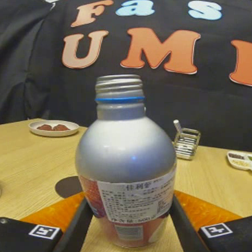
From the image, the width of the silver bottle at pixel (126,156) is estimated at 61 mm.
